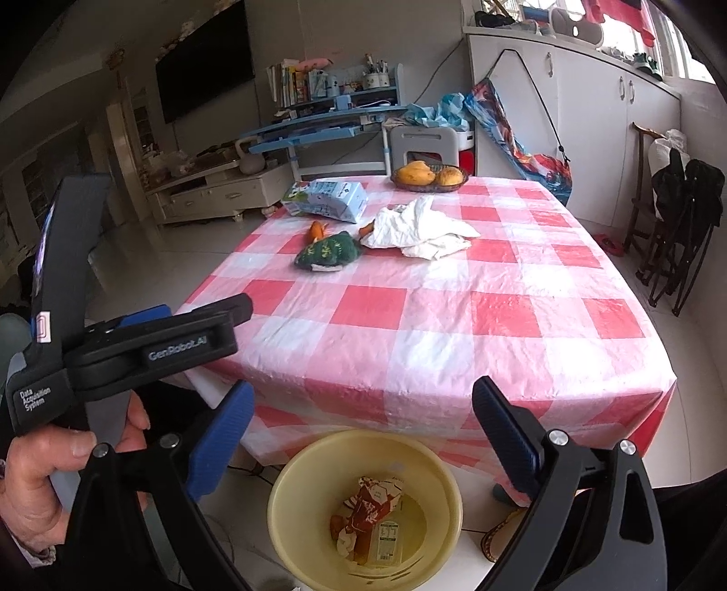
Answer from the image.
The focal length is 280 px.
depth gap the spot at pixel <147, 218> vs the spot at pixel <299, 432> = 232.7 centimeters.
d(the spot at pixel <147, 218>, the spot at pixel <281, 333>) = 380.5 centimeters.
depth at the spot at pixel <524, 367> = 16.3 centimeters.
the spot at pixel <281, 333> camera depth = 22.0 centimeters.
range to the spot at pixel <543, 408> = 14.7 centimeters.
camera-nearest of the spot at pixel <365, 485> and the spot at pixel <510, 252> = The spot at pixel <510, 252>.
the spot at pixel <543, 408> / the spot at pixel <299, 432> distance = 29.2 centimeters.
